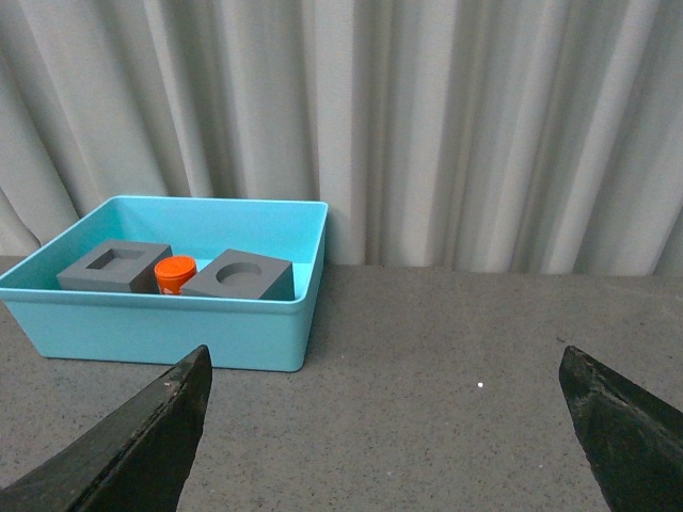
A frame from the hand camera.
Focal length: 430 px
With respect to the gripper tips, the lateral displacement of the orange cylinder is twenty centimetres to the left.
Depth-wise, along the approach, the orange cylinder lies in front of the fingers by thirty-three centimetres.
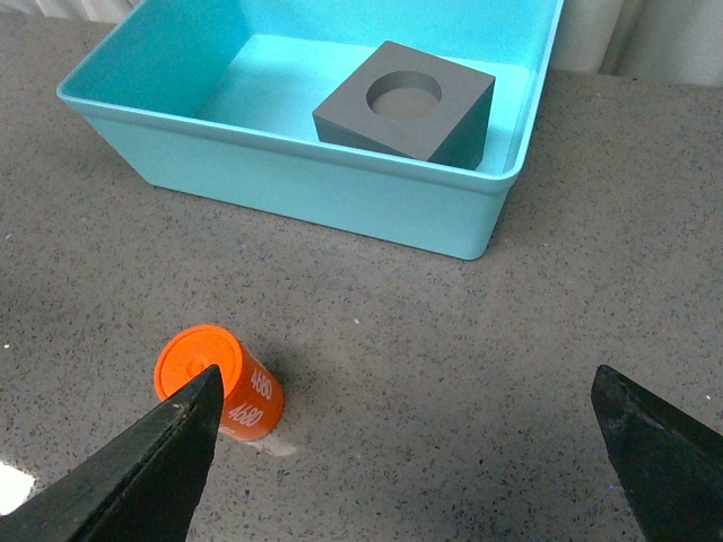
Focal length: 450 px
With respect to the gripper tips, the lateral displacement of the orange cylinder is six centimetres to the left.
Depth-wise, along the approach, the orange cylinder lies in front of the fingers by ten centimetres.
